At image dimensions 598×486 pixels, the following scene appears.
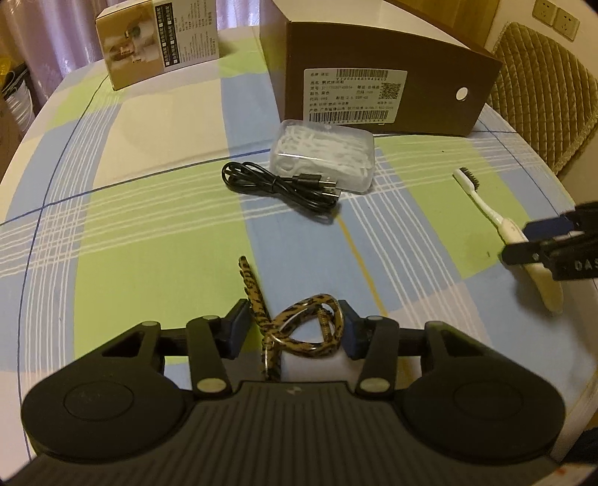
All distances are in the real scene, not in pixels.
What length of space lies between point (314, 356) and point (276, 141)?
0.170m

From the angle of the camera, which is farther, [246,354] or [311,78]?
[311,78]

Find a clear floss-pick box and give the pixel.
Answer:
[323, 161]

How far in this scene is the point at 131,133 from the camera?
0.268m

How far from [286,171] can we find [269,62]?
211 millimetres

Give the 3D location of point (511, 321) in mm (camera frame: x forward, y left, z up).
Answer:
(168, -177, -68)

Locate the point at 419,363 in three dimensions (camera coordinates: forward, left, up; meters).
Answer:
(0.151, -0.079, -0.079)

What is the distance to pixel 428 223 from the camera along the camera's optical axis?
217 mm

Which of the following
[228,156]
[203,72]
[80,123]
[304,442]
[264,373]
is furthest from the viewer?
[203,72]

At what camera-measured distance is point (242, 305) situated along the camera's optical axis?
0.137 m

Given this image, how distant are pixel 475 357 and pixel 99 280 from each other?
0.752 feet

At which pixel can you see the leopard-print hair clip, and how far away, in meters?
(299, 329), 0.161 meters

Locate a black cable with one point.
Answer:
[280,185]

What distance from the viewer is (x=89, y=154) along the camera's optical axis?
0.818 ft

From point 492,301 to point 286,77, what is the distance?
9.99 inches

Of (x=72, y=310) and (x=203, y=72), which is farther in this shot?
(x=203, y=72)

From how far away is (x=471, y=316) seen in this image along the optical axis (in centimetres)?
17.2

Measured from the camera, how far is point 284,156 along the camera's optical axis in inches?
8.54

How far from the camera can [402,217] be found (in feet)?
0.719

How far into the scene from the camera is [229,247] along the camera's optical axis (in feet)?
0.645
